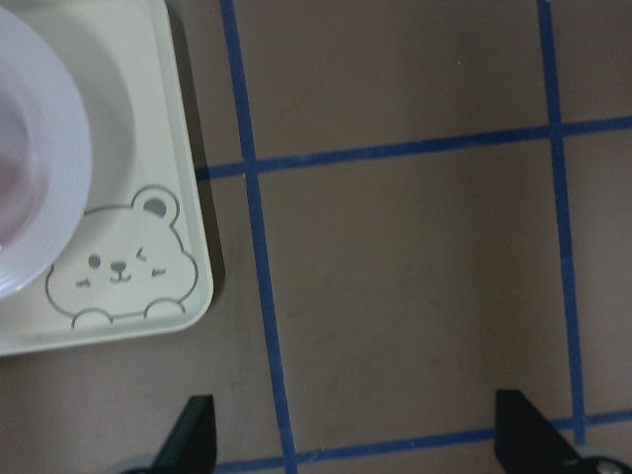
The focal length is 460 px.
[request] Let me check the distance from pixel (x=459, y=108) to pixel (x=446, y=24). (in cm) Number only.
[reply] 6.3
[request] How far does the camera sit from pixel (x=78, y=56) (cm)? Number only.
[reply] 33.7
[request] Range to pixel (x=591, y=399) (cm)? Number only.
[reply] 37.1
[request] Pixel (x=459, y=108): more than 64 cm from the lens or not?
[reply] Nope.
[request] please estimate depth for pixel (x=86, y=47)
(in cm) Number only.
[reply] 33.7
